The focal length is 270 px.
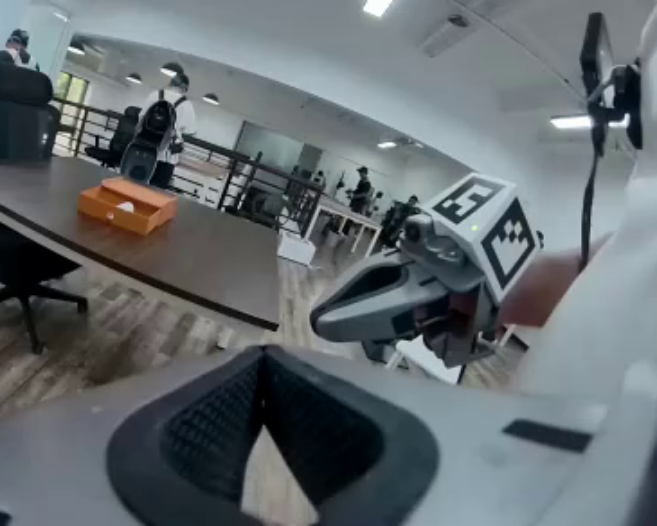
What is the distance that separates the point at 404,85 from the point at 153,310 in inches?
157.86

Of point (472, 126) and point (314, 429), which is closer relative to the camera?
point (314, 429)

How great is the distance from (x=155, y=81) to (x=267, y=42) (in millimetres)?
2430

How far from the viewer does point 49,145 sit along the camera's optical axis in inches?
31.06

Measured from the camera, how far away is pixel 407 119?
3643mm

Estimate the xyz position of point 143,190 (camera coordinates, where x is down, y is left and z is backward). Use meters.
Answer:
(-0.254, 0.665, -0.806)

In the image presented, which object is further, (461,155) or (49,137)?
(461,155)

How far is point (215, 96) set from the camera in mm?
3693

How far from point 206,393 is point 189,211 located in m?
1.13

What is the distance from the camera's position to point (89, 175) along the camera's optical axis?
841mm

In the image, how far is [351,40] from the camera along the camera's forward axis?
2919 mm

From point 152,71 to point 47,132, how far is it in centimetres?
415.4

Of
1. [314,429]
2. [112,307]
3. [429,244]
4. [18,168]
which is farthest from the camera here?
[112,307]

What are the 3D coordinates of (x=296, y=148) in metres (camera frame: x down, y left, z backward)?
(-1.989, 0.507, -4.460)

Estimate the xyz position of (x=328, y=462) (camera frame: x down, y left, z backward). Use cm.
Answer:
(6.5, -0.3, -8.4)

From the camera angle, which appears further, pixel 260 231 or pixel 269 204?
pixel 269 204

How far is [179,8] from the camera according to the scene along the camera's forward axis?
2.26m

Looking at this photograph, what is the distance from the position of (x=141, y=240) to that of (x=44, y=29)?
4650 mm

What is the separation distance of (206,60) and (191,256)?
11.674ft

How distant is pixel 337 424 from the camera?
0.08 metres

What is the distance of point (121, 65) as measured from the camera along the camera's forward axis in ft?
10.34

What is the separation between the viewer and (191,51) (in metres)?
2.61

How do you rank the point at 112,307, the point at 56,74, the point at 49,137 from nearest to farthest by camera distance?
the point at 49,137
the point at 112,307
the point at 56,74
